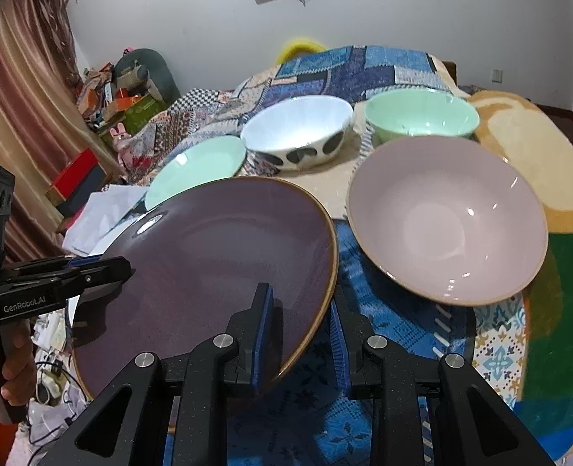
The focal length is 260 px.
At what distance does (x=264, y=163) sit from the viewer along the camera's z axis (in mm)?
339

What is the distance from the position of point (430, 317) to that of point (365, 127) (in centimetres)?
26.8

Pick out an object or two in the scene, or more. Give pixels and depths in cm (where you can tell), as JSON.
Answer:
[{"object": "pink bowl", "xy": [446, 216], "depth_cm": 19.8}, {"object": "curtain", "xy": [6, 99]}, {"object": "green bowl", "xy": [421, 118], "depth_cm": 29.8}, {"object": "mint green plate", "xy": [197, 166], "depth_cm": 42.3}, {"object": "dark purple plate", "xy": [220, 262], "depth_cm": 16.7}]

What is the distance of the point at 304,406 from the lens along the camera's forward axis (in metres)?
0.14

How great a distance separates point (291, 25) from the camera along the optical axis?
115.2cm

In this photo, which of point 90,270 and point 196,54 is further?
point 196,54

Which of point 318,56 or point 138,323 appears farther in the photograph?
point 318,56

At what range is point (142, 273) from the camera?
0.590 feet

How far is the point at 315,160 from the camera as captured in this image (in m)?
0.28

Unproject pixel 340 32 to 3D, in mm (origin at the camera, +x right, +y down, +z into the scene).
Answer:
(298, -1153, 1137)

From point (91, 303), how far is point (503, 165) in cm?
35.7

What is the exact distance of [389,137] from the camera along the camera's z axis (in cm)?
24.7

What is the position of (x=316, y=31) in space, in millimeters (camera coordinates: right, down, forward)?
(159, -1165, 1157)

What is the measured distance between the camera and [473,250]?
0.556ft

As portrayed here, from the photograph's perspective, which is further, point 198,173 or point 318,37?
point 318,37

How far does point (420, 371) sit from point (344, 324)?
3.3cm

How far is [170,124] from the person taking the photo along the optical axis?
0.95 metres
